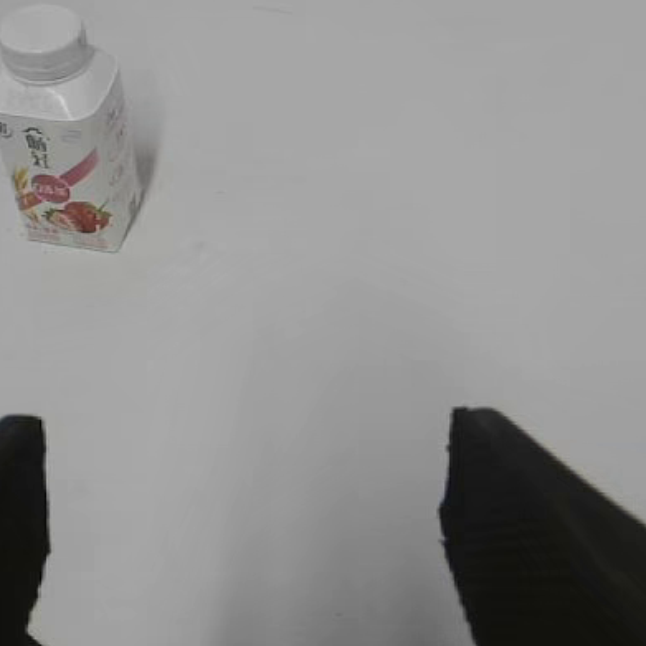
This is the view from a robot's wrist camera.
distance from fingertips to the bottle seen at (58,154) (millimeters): 296
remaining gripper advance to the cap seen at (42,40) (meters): 0.279
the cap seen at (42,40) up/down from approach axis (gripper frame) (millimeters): up: 30
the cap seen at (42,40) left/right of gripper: left
